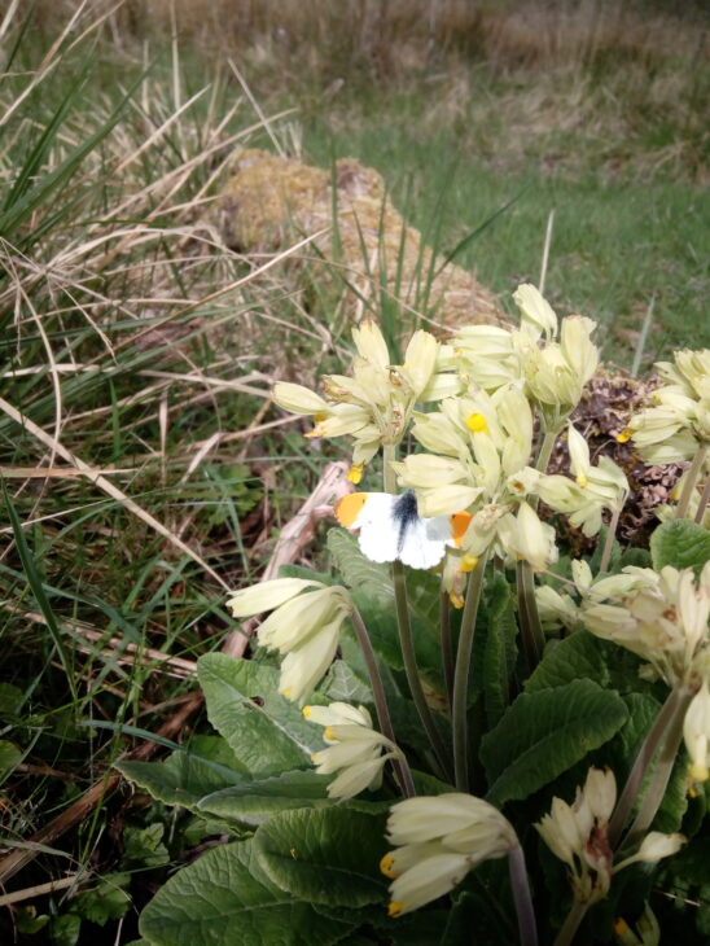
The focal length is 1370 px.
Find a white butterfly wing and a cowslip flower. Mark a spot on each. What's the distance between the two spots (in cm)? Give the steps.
White butterfly wing: pixel (378, 529), depth ≈ 42.8 cm
Cowslip flower: pixel (481, 474), depth ≈ 41.0 cm
Difference across the image ≈ 3.5 cm
Depth difference = 42.8 - 41.0 = 1.8 cm
Straight-line distance = sqrt(difference across the image^2 + depth difference^2) = sqrt(3.5^2 + 1.8^2) = 3.9 cm
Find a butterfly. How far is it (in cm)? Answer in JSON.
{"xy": [399, 528], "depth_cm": 42.9}
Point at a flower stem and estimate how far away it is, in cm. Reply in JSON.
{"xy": [407, 635], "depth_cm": 44.8}
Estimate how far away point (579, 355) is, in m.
0.431
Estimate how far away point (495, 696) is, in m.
0.500
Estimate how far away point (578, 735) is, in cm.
43.0
